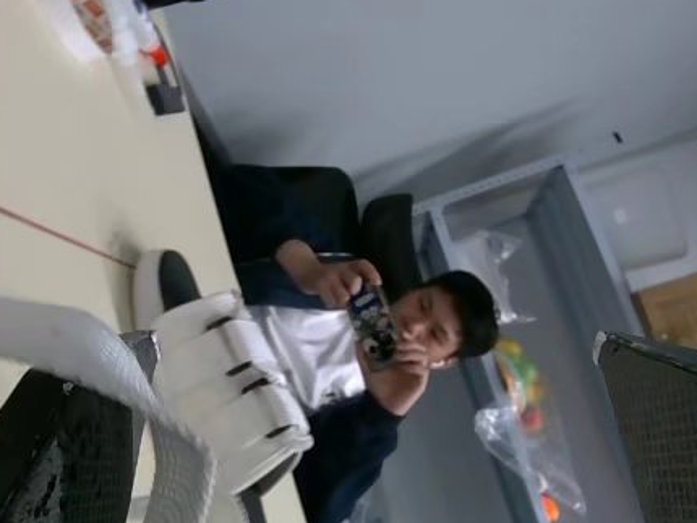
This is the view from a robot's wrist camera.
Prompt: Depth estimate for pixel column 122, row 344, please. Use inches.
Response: 3.1 inches

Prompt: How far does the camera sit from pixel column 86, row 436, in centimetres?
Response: 6.9 centimetres

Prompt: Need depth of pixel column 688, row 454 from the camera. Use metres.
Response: 0.077 metres

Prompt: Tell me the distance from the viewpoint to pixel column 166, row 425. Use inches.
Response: 3.1 inches

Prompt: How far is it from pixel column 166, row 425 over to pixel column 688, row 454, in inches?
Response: 2.6 inches

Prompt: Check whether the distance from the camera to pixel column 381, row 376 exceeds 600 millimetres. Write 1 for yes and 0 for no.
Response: 1

